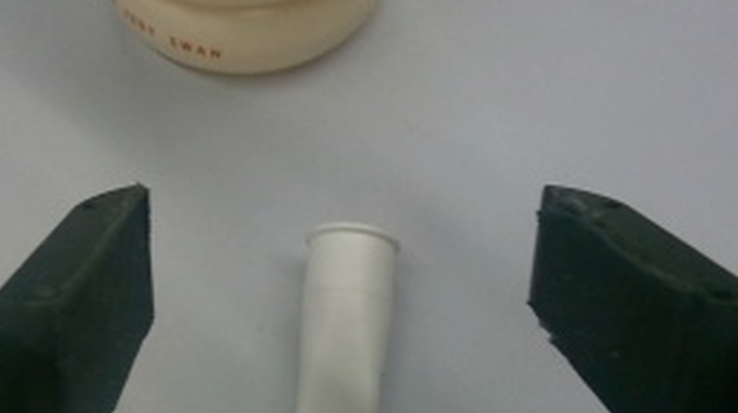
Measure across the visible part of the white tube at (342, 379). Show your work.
Physical span ≈ 1.8 cm
Edge pixels: (301, 376), (378, 383)
Apparent span = √((378 - 301)² + (383 - 376)²) = 77 px
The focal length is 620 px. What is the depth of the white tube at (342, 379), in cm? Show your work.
Depth = focal length × physical span / apparent span = 620 × 1.8 / 77 = 14.5 cm
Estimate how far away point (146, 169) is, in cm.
19.9
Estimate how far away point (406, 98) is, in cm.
21.1
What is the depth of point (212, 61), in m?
0.198
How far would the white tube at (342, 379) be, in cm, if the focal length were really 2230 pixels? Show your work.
Depth = focal length × physical span / apparent span = 2230 × 1.8 / 77 = 52.1 cm
